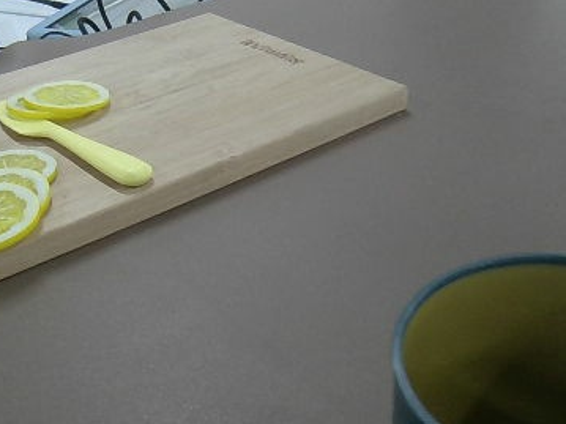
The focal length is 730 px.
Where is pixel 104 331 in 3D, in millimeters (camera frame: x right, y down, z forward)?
(-81, 55, 328)

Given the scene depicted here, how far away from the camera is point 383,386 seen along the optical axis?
0.295m

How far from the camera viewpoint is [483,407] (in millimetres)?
225

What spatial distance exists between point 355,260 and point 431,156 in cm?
11.9

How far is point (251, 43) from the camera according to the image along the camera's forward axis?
0.593 meters

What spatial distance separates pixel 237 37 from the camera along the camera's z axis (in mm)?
606

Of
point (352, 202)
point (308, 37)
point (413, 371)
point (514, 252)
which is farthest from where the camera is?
point (308, 37)

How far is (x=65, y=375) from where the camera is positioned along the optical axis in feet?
1.000

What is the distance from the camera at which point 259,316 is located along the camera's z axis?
33.5 cm

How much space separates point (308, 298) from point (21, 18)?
0.864 metres

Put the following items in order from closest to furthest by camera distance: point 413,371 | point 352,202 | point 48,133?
point 413,371 < point 352,202 < point 48,133

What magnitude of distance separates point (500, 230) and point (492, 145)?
0.312 feet

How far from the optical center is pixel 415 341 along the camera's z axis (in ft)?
0.621

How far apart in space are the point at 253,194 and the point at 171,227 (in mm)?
55

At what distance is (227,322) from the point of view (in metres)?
0.331

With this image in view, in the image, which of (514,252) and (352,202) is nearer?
(514,252)

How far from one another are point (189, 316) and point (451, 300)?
16.6cm

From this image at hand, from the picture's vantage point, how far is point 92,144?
435 millimetres

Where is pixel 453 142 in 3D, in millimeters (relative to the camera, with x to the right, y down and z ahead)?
(106, -43, 472)

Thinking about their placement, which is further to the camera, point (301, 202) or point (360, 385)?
point (301, 202)

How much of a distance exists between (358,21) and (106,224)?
0.372 meters

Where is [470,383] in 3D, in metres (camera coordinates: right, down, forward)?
(0.056, 0.051, 0.219)

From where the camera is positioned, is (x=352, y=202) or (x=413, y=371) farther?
(x=352, y=202)
